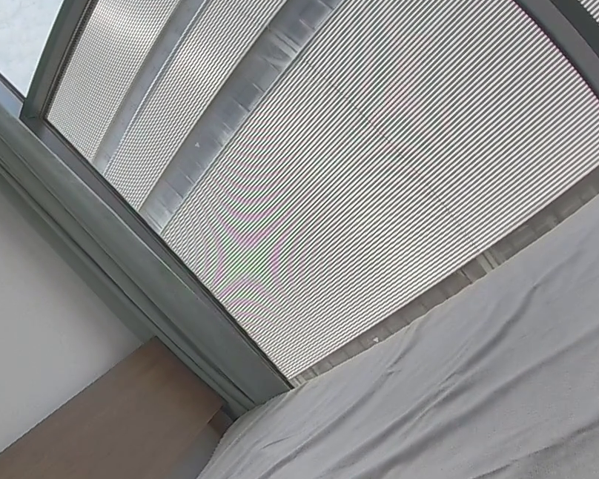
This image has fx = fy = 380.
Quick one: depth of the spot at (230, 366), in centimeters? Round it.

approx. 134 cm

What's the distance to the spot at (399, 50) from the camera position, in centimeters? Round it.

approx. 112 cm

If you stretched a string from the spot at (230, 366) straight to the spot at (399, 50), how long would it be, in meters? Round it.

approx. 1.15 m

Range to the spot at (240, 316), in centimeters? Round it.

approx. 145 cm

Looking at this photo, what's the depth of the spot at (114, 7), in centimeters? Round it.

approx. 132 cm

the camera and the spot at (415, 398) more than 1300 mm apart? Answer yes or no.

no

